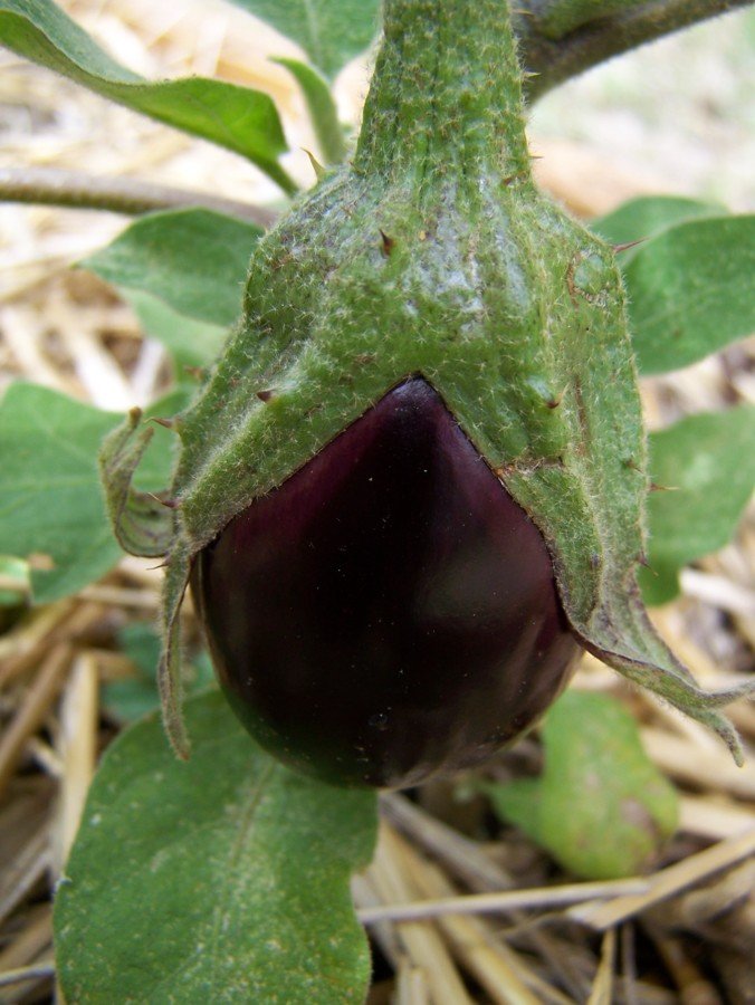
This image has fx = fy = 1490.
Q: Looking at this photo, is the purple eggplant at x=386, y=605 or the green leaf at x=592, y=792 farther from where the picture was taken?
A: the green leaf
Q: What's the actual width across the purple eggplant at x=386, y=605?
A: 54mm
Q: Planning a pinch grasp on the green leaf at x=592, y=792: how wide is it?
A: 34mm
